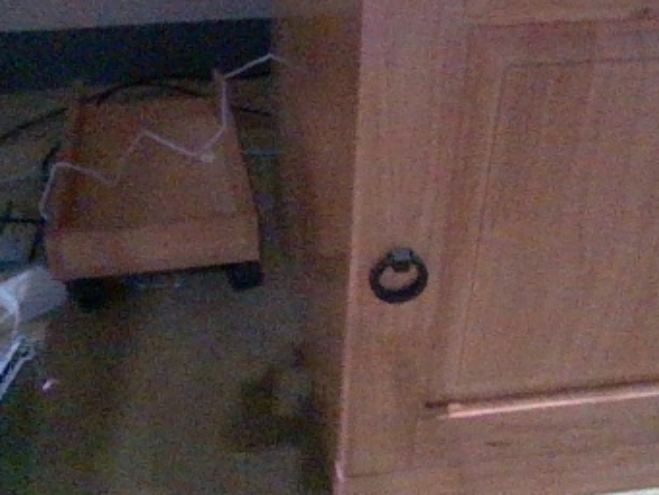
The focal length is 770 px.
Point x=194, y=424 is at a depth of 82 cm.
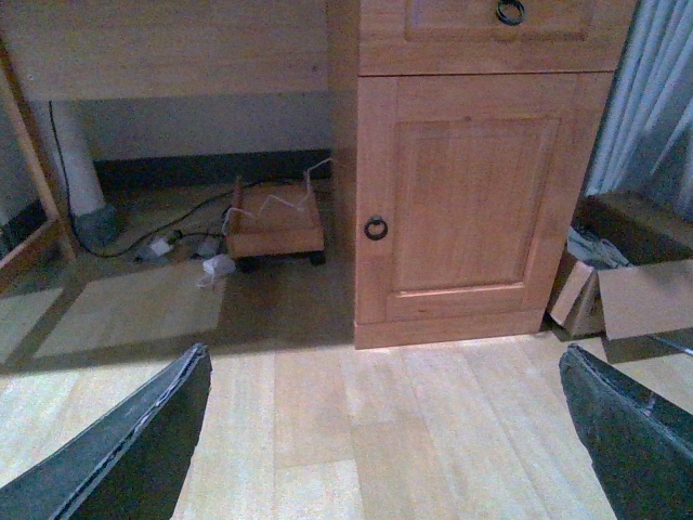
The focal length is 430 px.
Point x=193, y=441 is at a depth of 9 cm.
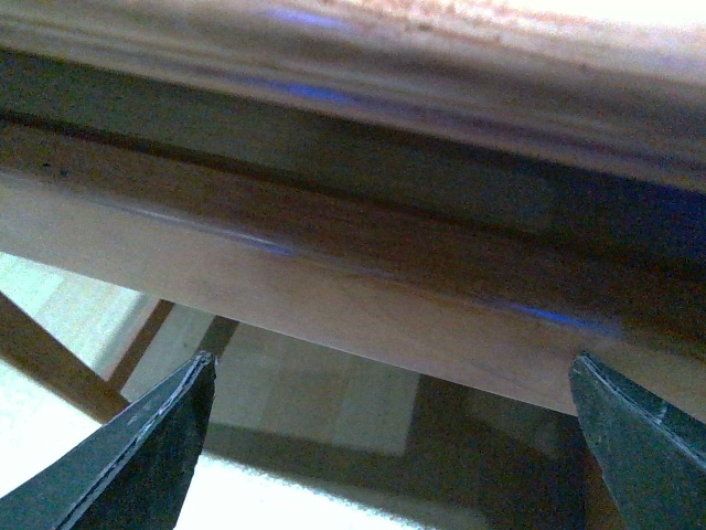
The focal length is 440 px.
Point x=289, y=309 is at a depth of 12 cm.
